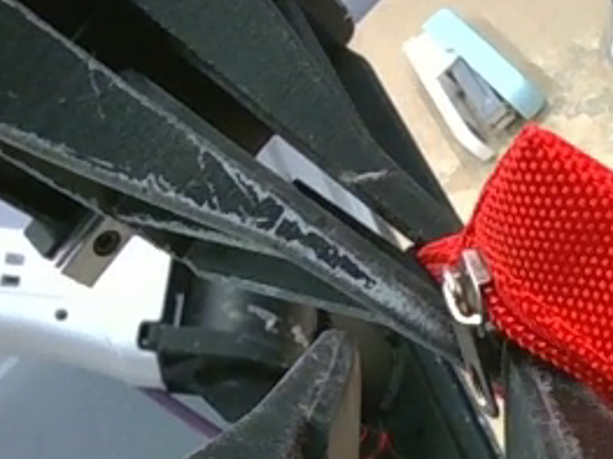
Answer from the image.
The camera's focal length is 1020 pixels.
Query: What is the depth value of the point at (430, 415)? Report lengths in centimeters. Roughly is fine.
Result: 52 centimeters
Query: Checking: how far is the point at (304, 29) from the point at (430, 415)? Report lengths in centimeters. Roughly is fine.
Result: 37 centimeters
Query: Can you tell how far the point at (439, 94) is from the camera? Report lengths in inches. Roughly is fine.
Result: 23 inches
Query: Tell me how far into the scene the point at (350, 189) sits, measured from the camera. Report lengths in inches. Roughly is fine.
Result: 6 inches
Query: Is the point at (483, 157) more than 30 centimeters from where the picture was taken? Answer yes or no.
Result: yes
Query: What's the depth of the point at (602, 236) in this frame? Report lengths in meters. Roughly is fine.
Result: 0.13 meters
